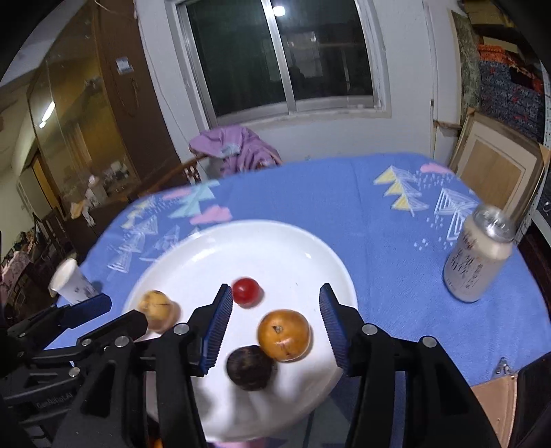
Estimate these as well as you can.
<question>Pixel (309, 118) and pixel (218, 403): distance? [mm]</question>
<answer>1276 mm.</answer>
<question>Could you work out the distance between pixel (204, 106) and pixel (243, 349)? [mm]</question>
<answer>1465 mm.</answer>
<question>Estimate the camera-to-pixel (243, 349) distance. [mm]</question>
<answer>157 mm.</answer>
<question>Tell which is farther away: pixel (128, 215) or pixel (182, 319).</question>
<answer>Pixel (128, 215).</answer>
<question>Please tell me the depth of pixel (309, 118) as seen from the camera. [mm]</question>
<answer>1082 mm.</answer>
